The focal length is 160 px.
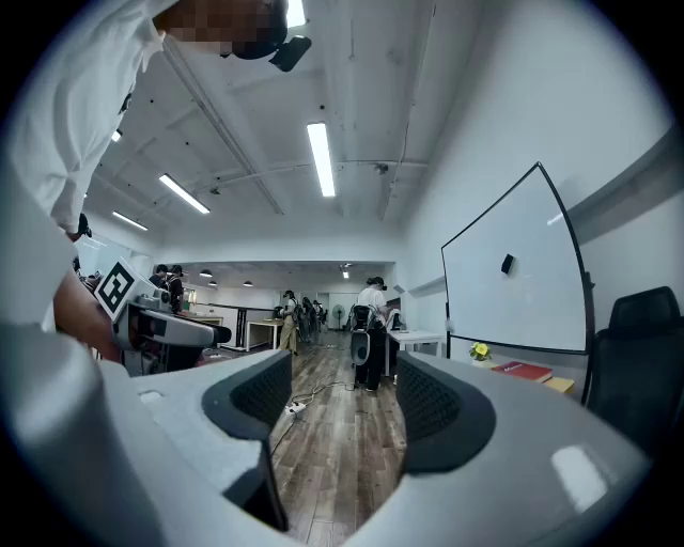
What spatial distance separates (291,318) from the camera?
394.4 centimetres

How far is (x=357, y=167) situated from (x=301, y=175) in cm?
107.6

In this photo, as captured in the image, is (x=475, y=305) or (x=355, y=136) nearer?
(x=475, y=305)

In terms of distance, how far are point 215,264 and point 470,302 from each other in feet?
18.257

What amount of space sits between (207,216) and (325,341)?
5575 millimetres

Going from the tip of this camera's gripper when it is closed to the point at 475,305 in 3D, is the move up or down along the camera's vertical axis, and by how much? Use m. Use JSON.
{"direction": "down", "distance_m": 0.181}

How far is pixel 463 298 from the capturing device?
1.199m

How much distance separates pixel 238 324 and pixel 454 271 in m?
4.267

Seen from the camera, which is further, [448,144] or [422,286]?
[422,286]

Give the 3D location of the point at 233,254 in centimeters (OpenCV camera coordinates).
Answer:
(-286.7, -54.4, 386.1)

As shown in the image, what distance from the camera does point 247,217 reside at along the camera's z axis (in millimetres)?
4092

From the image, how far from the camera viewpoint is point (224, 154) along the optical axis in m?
2.129

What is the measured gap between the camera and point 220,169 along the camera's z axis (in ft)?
8.130

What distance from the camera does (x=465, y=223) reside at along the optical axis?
134.3 centimetres

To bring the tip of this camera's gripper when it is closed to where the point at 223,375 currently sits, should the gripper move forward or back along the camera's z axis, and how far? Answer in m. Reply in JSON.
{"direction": "back", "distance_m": 0.059}

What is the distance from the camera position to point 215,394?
3.5cm

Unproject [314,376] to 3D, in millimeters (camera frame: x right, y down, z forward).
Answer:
(-432, 1691, 2423)

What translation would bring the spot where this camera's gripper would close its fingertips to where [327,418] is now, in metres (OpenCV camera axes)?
(-0.124, 1.381, 1.199)

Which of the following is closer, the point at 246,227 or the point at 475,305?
the point at 475,305

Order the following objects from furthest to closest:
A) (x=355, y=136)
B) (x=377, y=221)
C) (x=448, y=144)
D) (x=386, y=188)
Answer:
(x=377, y=221) → (x=386, y=188) → (x=355, y=136) → (x=448, y=144)

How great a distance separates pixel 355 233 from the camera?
145.81 inches

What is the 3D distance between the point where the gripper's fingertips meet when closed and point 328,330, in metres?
5.321

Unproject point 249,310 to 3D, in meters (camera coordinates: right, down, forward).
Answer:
(-2.218, 0.859, 3.597)

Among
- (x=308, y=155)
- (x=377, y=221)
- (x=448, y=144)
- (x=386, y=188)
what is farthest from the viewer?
(x=377, y=221)

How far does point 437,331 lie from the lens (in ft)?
6.969

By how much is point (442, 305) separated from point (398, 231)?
2.172 m

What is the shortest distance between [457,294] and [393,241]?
8.202 ft
